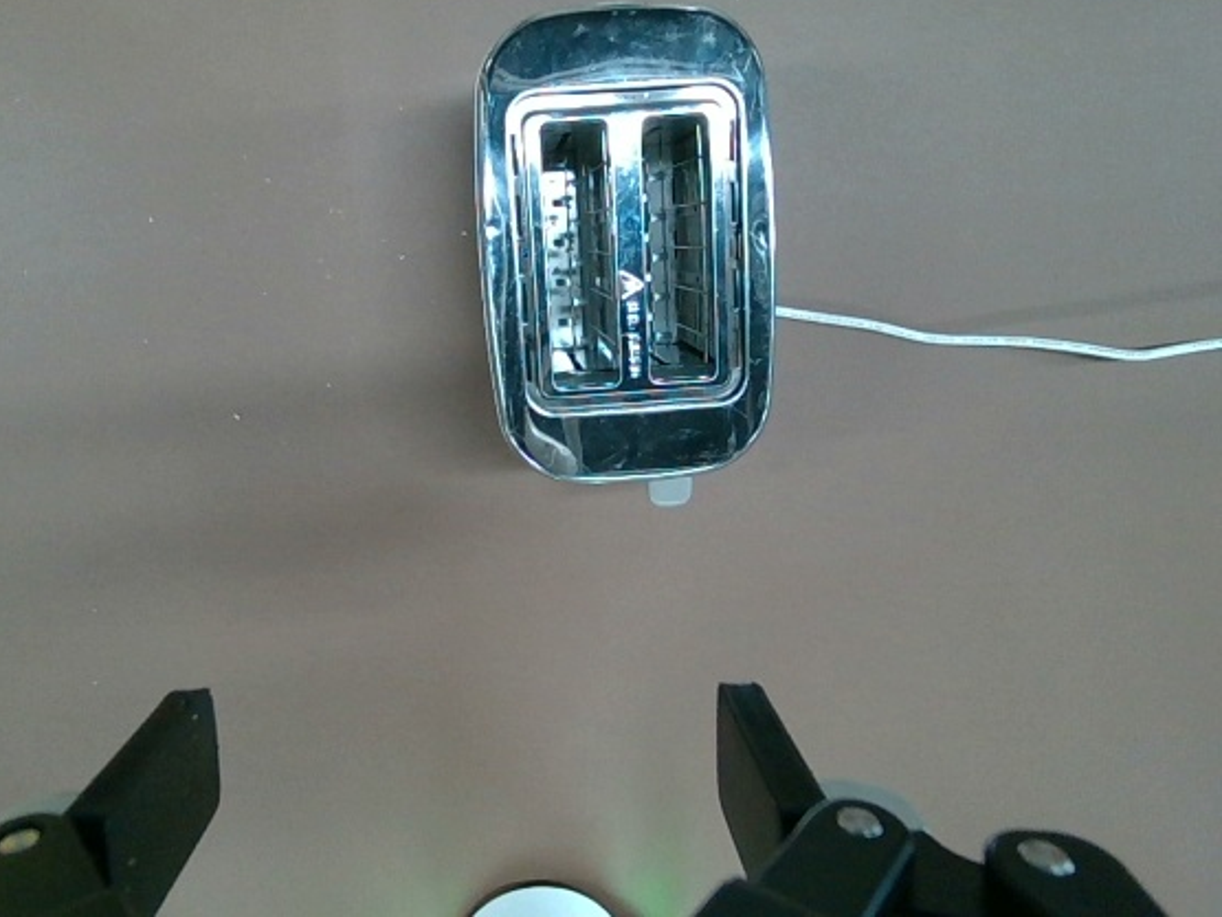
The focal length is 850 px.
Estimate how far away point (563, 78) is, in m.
0.427
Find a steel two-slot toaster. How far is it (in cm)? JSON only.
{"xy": [625, 234], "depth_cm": 44.3}
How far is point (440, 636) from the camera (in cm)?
67.4
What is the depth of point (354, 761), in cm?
69.2
